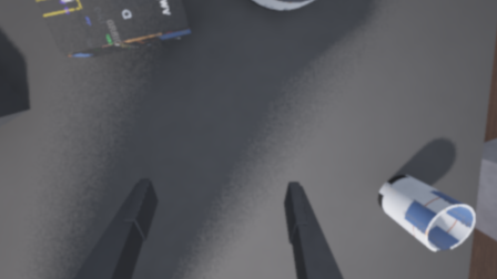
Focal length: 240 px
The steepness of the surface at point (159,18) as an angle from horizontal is 0°.
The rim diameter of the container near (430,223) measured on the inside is 1.7 in.
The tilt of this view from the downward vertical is 20°.
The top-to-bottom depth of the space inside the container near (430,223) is 2.0 in.
